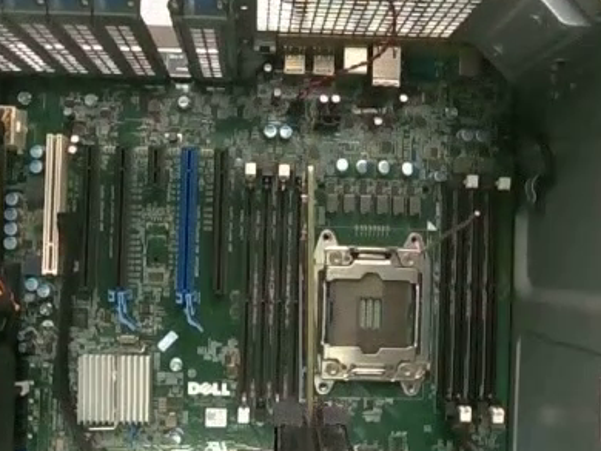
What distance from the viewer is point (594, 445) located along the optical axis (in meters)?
0.299

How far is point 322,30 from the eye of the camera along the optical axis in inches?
13.74

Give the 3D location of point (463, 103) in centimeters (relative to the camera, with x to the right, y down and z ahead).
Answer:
(10.4, -7.8, 39.7)

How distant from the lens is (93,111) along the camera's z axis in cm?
37.9

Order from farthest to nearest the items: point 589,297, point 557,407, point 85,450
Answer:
point 85,450
point 557,407
point 589,297

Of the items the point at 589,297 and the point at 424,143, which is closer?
the point at 589,297

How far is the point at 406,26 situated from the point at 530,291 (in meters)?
0.176

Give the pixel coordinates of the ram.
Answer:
(310, 293)

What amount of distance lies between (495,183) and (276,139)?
0.138 meters

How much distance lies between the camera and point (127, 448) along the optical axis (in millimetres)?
372

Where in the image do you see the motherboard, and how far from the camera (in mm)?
(228, 308), 381 mm

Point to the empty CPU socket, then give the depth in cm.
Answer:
(369, 314), 38.4 cm

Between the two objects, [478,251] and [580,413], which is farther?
[478,251]

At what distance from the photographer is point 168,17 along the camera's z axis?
0.282 meters

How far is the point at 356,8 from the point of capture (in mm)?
317

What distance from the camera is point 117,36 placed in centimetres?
30.0

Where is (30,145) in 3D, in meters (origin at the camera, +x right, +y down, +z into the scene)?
(-0.170, -0.051, 0.375)

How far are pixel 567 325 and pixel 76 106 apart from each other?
31.7 cm

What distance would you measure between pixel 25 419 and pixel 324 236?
21.9 cm

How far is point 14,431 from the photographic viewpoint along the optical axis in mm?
365
